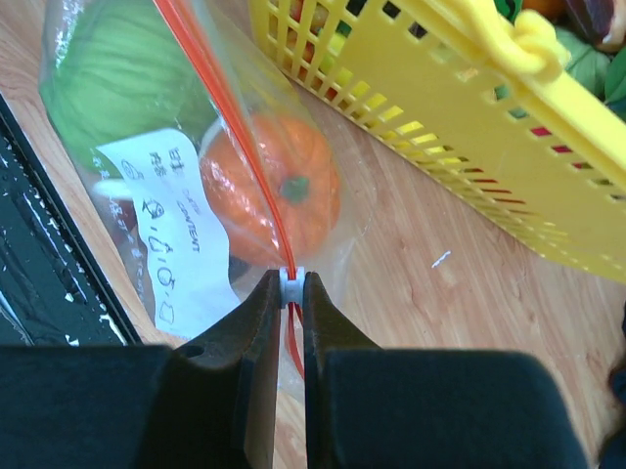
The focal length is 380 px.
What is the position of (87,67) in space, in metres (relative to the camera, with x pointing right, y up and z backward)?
(-0.095, 0.070, -0.160)

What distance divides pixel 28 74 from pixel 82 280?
0.575 ft

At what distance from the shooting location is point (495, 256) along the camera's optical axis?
41.2 centimetres

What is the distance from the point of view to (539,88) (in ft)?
0.455

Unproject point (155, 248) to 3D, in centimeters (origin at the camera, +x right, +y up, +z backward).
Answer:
(-6.9, -0.7, -16.8)

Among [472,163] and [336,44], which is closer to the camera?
[336,44]

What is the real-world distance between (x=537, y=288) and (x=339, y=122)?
0.955ft

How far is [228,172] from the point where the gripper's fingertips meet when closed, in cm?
5.2

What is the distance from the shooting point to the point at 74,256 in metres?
0.325

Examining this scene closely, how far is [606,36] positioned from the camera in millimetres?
309

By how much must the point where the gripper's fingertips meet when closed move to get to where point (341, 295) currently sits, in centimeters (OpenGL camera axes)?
(3.8, -4.3, -22.8)

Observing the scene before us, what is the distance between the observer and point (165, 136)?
0.152 meters

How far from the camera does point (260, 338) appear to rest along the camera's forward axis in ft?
0.274

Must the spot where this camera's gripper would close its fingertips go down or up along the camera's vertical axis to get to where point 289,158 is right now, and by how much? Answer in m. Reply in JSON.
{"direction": "up", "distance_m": 0.053}

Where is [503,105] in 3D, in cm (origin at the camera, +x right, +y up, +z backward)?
(9.3, 6.1, -18.1)

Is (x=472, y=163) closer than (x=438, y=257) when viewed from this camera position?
Yes

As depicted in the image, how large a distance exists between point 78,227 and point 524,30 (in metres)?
0.340

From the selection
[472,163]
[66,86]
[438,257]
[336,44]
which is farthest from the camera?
[438,257]

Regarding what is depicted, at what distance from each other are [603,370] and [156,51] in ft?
1.861

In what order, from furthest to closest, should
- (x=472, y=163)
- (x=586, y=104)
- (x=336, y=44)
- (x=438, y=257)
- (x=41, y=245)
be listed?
(x=438, y=257), (x=41, y=245), (x=472, y=163), (x=336, y=44), (x=586, y=104)

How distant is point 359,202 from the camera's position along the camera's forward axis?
0.375 metres

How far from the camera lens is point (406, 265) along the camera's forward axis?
15.35 inches

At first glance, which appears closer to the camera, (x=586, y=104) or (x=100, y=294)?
(x=586, y=104)

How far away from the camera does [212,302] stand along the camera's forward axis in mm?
170

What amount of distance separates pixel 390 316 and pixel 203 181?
11.32 inches

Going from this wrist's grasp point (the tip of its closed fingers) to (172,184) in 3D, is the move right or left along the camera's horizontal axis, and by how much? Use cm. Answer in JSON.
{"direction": "left", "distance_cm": 5.0}

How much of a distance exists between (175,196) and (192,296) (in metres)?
0.046
